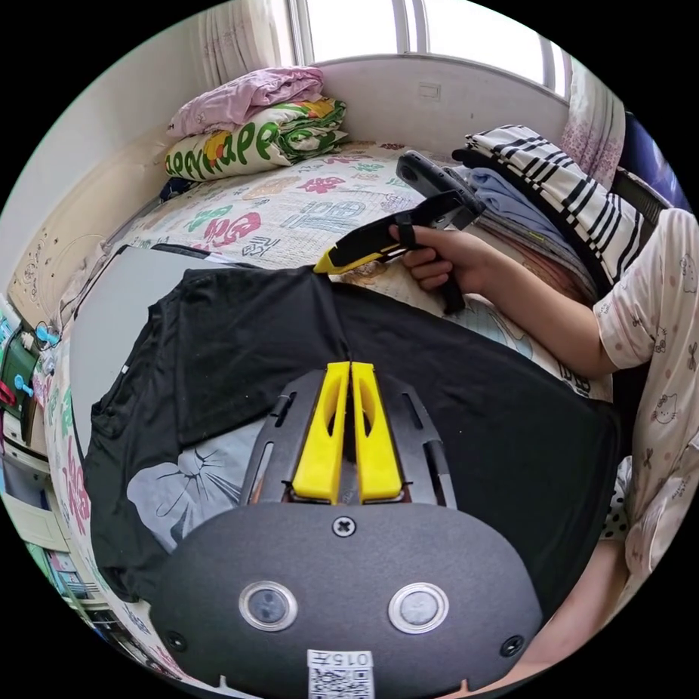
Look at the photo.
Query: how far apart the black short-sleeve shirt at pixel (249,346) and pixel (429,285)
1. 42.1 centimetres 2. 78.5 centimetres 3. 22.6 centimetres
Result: 3
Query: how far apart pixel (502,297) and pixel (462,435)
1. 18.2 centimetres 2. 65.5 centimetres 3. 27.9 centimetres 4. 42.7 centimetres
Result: 1
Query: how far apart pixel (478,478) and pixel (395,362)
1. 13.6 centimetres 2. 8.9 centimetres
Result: 1
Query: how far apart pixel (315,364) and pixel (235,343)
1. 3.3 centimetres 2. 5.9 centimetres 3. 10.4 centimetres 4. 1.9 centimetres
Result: 3
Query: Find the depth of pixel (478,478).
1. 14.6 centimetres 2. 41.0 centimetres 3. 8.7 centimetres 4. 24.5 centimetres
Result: 1
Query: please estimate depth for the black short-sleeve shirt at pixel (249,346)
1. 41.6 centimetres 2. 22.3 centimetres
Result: 2
